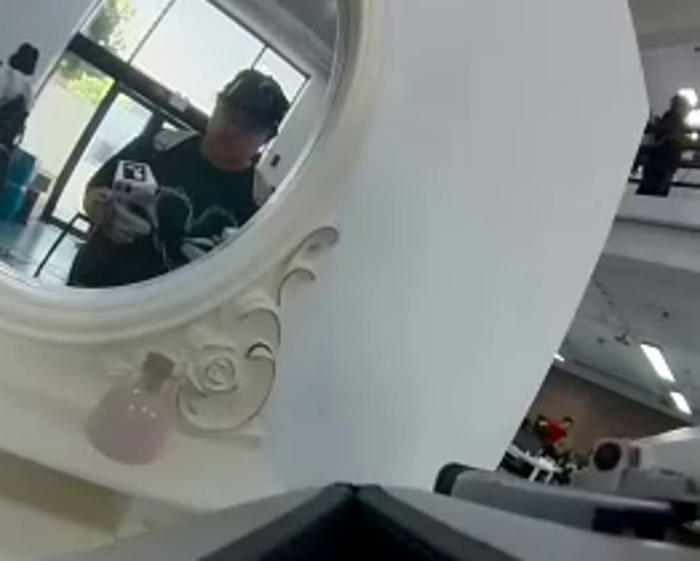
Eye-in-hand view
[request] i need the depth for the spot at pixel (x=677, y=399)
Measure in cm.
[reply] about 481.7 cm
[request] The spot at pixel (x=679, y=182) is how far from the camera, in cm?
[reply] about 295.2 cm
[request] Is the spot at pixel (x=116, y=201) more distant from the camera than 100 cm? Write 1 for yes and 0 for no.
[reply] 0
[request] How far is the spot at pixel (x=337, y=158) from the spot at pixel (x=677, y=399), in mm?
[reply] about 6699 mm
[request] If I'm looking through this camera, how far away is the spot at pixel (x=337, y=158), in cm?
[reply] about 49.5 cm
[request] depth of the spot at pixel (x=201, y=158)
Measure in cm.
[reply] about 45.4 cm
